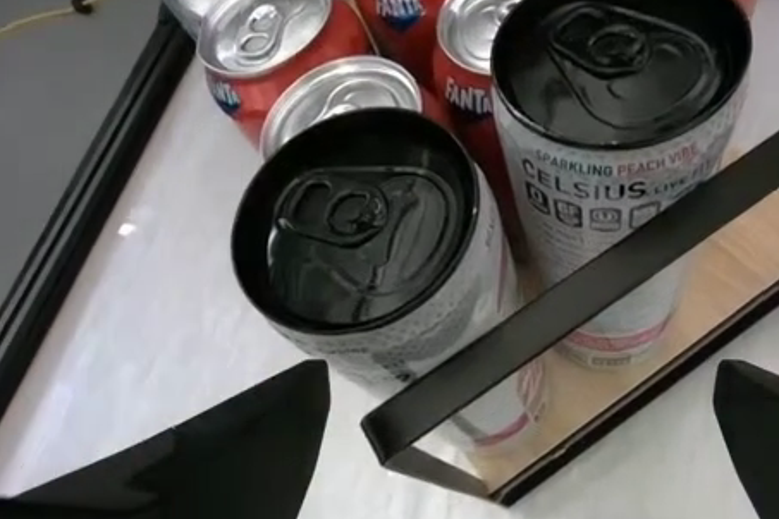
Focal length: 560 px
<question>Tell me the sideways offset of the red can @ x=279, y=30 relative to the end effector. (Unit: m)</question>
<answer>left 0.078 metres</answer>
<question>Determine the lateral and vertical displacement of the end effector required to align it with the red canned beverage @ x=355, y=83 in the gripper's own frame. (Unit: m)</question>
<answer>left 0.046 metres, then up 0.056 metres</answer>
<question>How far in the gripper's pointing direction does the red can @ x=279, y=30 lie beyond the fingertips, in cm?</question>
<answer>12.2 centimetres</answer>
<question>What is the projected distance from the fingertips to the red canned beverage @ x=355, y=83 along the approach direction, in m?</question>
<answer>0.093 metres</answer>
